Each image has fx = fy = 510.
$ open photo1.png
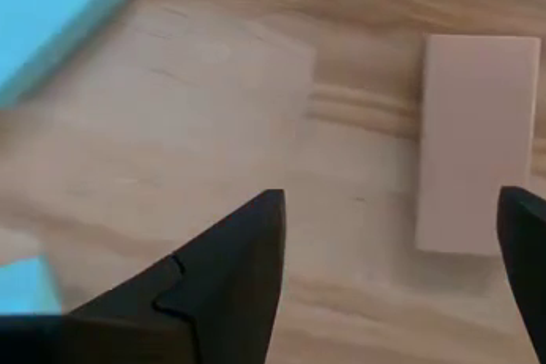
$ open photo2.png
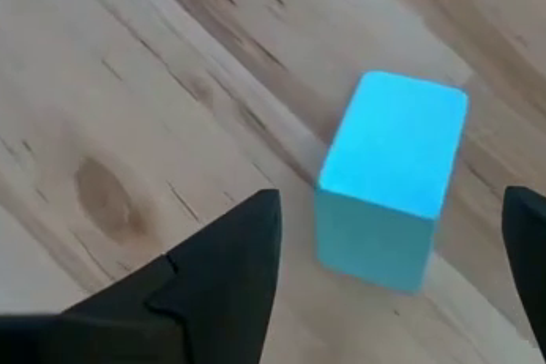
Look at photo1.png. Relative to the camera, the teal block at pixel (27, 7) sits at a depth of 15.4 cm.
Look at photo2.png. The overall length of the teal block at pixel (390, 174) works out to 5.9 cm.
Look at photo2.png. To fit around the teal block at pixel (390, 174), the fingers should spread 3.1 cm.
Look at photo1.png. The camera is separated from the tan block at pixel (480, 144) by 15.4 cm.
